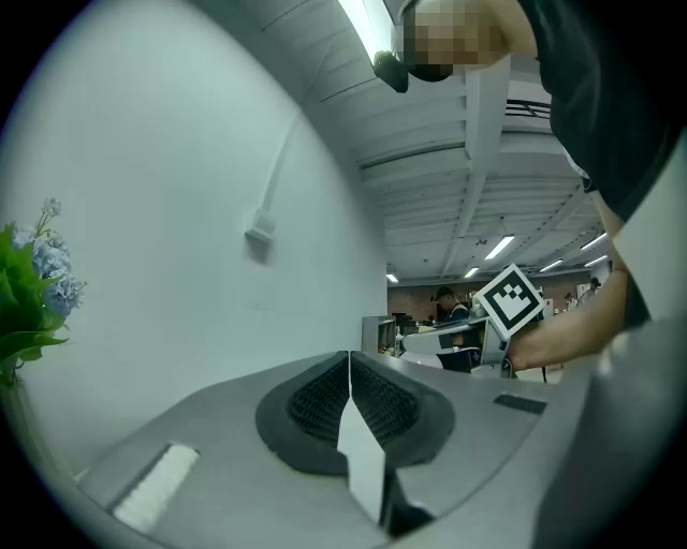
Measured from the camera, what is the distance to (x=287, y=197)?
0.635 meters

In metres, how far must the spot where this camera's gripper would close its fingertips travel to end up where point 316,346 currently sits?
0.722

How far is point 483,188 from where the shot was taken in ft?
5.327

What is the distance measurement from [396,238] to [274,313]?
3.167 m

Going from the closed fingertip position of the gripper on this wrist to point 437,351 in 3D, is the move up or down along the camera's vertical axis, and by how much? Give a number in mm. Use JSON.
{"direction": "down", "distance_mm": 51}

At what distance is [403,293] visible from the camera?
542.3cm

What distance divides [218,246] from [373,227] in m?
1.649

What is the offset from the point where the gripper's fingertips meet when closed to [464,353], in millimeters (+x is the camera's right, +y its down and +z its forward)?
(149, 53, 62)

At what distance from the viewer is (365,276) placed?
1.451 metres

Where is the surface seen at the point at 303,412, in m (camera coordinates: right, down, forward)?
(-0.020, 0.067, 0.062)

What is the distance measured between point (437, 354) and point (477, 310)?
0.256ft

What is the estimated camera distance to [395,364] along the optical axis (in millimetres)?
87

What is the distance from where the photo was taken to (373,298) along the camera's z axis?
5.334 feet

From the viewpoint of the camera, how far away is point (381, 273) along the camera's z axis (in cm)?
201.2

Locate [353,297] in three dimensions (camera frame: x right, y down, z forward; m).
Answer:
(0.064, 0.186, 1.186)

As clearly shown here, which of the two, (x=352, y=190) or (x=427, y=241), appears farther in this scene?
(x=427, y=241)

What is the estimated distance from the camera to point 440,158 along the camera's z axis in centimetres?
127.8

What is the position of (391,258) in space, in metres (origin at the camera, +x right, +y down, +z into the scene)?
(1.293, -0.382, 4.423)

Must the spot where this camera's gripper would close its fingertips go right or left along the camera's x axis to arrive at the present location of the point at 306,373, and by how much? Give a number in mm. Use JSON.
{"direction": "left", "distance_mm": 29}

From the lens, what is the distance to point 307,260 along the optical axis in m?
0.742

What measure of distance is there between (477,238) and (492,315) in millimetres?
3876

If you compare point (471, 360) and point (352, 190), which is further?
point (352, 190)

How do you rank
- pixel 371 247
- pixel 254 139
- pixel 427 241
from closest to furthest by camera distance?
pixel 254 139 < pixel 371 247 < pixel 427 241

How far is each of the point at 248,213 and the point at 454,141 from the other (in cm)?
185.8

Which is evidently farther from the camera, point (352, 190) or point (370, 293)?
point (370, 293)

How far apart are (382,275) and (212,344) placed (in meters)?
1.939

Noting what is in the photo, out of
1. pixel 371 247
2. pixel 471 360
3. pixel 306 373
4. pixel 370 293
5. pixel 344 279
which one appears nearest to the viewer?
pixel 306 373
